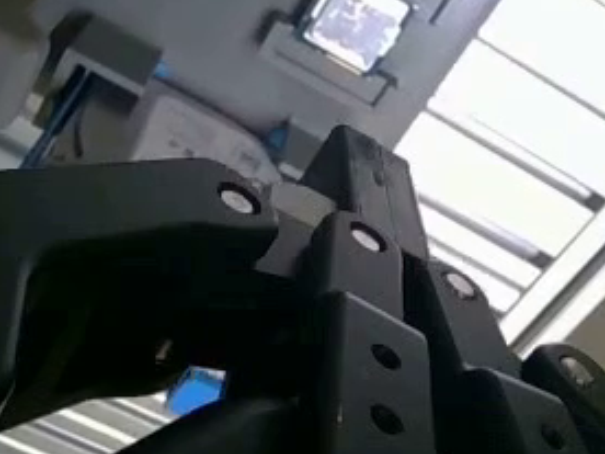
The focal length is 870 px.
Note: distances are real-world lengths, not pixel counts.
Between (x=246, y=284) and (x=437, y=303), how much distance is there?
26 mm

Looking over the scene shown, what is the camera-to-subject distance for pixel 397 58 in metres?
0.35

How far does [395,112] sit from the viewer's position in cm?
37.0

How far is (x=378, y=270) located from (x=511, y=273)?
0.33 metres

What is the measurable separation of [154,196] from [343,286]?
0.03 metres

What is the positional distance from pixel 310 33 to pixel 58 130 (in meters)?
0.10

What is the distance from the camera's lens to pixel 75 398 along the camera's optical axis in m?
0.10

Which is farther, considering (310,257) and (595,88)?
(595,88)

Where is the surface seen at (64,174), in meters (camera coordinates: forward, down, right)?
(0.100, -0.006, -0.027)

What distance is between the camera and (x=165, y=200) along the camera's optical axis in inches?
4.09

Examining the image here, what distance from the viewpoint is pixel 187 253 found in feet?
0.34

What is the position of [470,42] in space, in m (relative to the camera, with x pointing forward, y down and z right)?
(0.359, -0.077, 0.070)

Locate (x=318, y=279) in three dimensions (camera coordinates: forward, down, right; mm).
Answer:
(107, 6, 2)

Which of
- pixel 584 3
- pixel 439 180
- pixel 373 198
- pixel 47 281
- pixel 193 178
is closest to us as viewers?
pixel 47 281

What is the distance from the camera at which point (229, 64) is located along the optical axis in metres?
0.36

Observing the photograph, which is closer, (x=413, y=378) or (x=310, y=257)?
(x=413, y=378)

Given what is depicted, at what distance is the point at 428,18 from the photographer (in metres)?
0.34

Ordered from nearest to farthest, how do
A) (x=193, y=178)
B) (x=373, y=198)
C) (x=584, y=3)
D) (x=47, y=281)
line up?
1. (x=47, y=281)
2. (x=193, y=178)
3. (x=373, y=198)
4. (x=584, y=3)

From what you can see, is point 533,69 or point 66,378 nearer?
point 66,378

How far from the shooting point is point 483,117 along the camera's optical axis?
37.9 centimetres

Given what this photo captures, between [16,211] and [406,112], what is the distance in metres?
0.29

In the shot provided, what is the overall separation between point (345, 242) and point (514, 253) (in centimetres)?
31.8

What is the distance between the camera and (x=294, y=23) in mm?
349
